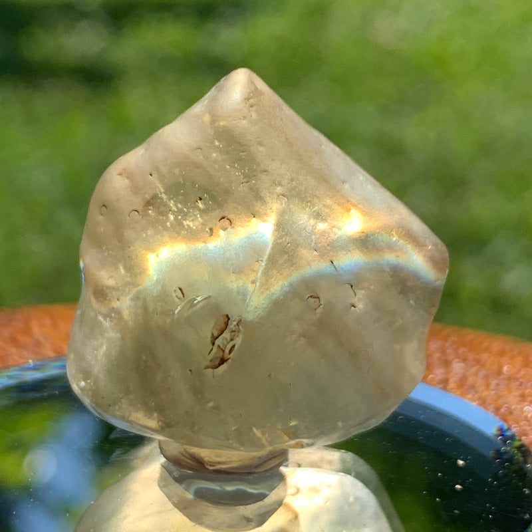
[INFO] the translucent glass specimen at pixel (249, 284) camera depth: 8.2 cm
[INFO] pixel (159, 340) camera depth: 8.4 cm
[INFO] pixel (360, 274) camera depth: 8.4 cm
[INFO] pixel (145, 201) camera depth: 8.4 cm
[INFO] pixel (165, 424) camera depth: 8.6 cm
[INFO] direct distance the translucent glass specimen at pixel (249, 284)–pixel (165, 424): 1.2 cm
